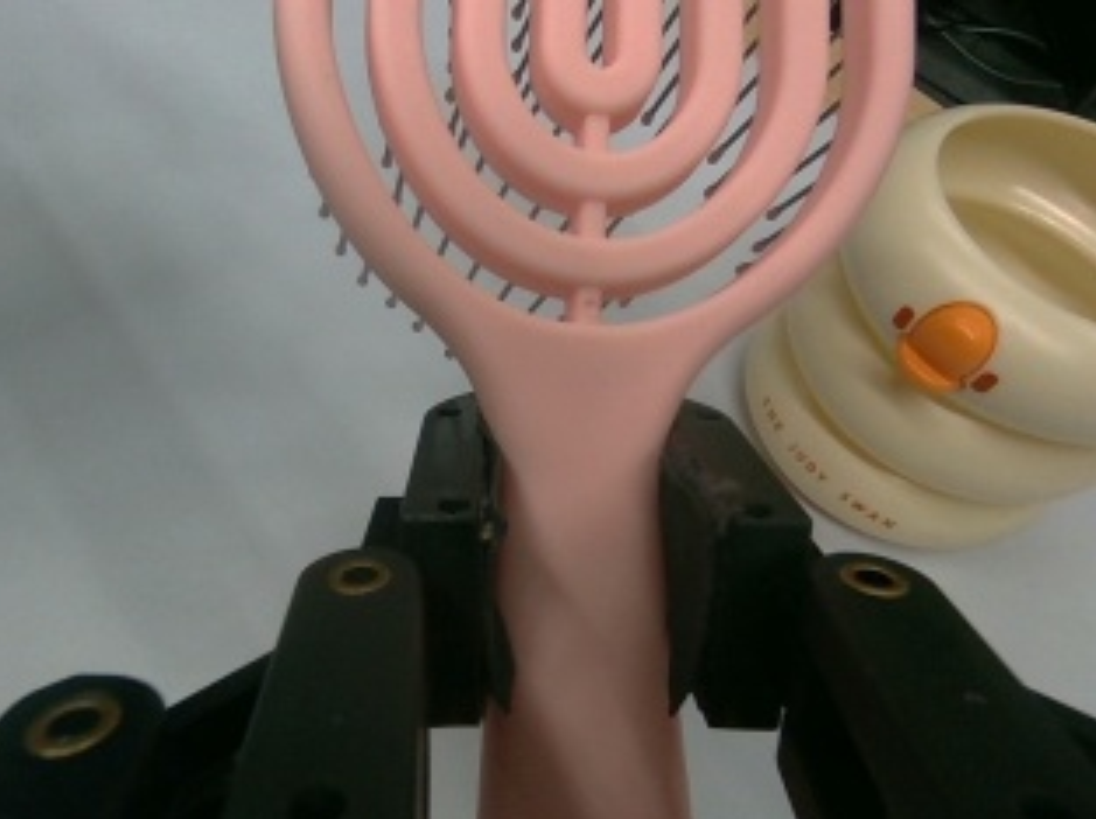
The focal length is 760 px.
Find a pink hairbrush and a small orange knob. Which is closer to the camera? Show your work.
Pink hairbrush: at (555, 61), depth ~ 7.2 cm
Small orange knob: at (947, 344), depth ~ 17.1 cm
Depths: 7.2 < 17.1
Closer to the camera: pink hairbrush
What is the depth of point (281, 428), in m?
0.237
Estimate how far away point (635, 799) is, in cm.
7.6
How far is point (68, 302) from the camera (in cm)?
25.1
